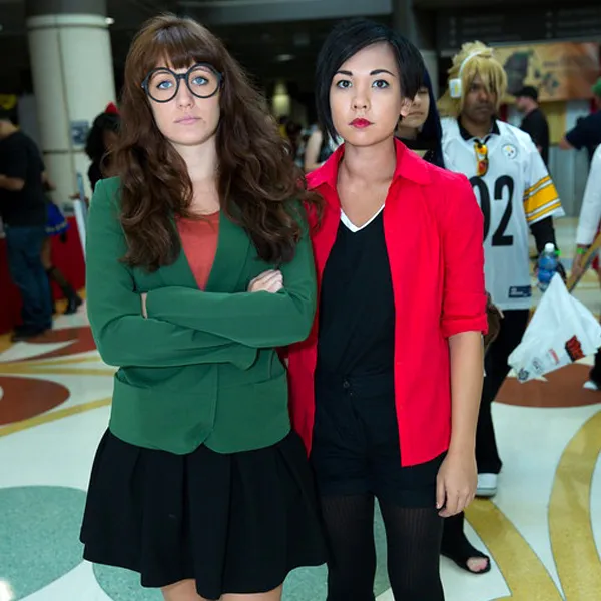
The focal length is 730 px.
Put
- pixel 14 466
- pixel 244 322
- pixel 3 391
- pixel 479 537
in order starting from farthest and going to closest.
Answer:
1. pixel 3 391
2. pixel 14 466
3. pixel 479 537
4. pixel 244 322

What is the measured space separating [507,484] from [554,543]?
0.48 metres

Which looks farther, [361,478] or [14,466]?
[14,466]

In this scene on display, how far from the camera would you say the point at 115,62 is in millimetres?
16734

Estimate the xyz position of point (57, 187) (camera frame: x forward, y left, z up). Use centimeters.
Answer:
(890, 294, 137)

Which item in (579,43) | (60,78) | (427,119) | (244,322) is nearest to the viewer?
(244,322)

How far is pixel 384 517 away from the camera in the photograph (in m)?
1.60

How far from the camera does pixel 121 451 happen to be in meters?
1.46

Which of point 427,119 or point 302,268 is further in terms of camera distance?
point 427,119

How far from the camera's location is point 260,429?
144 centimetres

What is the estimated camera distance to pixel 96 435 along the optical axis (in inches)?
151

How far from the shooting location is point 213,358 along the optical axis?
138cm

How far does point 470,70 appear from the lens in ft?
8.91

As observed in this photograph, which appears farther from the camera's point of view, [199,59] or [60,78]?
[60,78]

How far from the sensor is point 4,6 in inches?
443

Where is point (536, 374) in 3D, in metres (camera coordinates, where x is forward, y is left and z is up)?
(2.74, -0.88, -0.27)

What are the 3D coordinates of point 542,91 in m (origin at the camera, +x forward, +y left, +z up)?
(11.51, -3.79, 3.27)

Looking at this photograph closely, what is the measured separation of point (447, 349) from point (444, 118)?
1.56m

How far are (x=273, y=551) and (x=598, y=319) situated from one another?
15.0 ft

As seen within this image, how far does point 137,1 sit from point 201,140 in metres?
10.3

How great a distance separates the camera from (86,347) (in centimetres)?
566

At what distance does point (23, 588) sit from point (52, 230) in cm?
459

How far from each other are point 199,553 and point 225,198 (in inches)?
27.6
